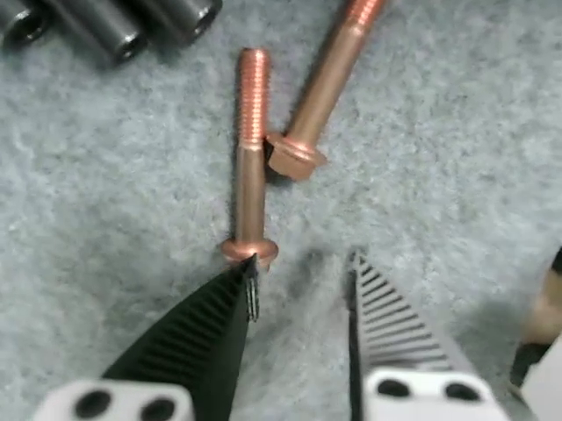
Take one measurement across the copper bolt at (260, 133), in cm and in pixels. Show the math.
True size ≈ 6.4 cm
Edge pixels: (249, 257), (268, 56)
Size in pixels = √((268 − 249)² + (257 − 56)²) = 202 px
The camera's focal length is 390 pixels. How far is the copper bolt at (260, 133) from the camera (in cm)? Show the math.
Distance = focal length × true size ÷ size in pixels = 390 × 6.4 ÷ 202 = 12.4 cm
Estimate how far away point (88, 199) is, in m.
0.143
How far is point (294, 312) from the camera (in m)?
0.160
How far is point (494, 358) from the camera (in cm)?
16.6
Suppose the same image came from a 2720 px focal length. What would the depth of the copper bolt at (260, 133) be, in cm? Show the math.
Distance = focal length × true size ÷ size in pixels = 2720 × 6.4 ÷ 202 = 86.2 cm
